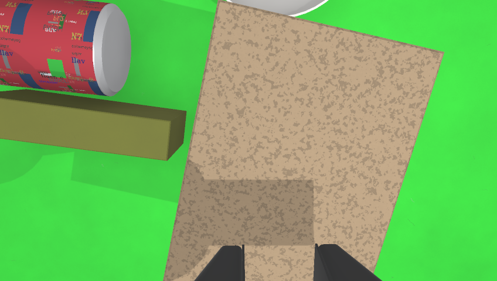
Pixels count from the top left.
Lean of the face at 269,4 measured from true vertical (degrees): 35
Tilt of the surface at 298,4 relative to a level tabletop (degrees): 59
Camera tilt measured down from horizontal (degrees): 79
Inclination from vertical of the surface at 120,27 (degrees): 0
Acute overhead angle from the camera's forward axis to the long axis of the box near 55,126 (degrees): 85
